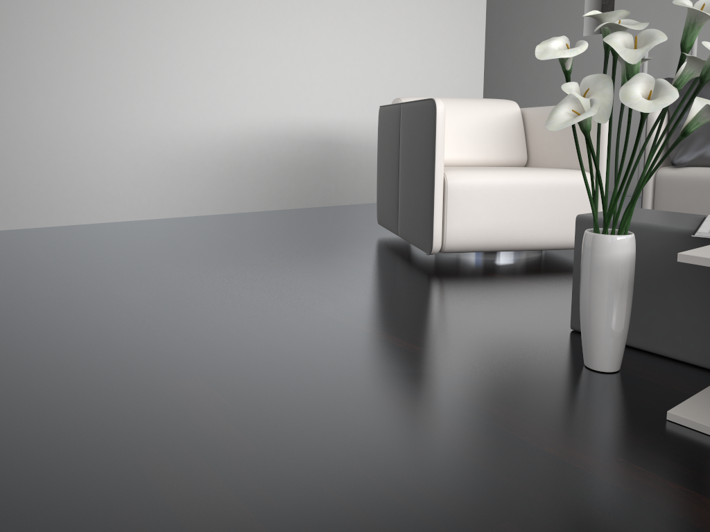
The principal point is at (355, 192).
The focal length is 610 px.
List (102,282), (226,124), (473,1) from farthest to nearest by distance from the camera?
(473,1)
(226,124)
(102,282)

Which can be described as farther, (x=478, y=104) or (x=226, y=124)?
(x=226, y=124)

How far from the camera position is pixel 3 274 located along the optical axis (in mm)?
2183

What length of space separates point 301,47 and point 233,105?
0.64 m

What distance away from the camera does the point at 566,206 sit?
2453 mm

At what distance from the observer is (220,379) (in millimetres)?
1288

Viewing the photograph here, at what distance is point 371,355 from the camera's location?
4.72 feet

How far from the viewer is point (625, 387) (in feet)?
4.19

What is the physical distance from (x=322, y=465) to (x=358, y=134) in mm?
3560

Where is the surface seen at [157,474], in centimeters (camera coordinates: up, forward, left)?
(-43, 93, 30)

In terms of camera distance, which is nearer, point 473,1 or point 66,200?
point 66,200

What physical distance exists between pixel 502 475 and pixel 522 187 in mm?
1591

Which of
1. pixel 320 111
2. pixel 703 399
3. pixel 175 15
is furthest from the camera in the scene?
pixel 320 111

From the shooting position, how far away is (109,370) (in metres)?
1.33

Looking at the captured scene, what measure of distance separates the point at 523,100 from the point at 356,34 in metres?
2.85

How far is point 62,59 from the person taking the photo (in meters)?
3.22

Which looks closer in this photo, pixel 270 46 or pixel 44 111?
pixel 44 111

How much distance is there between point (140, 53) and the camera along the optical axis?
345 cm

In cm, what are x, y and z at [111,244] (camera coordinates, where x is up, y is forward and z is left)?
(-24, 277, 110)

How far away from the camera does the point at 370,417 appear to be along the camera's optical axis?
3.70ft

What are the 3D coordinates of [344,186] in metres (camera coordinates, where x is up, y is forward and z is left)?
(0.04, 4.38, 0.08)

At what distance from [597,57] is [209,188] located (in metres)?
4.02

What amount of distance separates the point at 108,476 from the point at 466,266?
171 centimetres
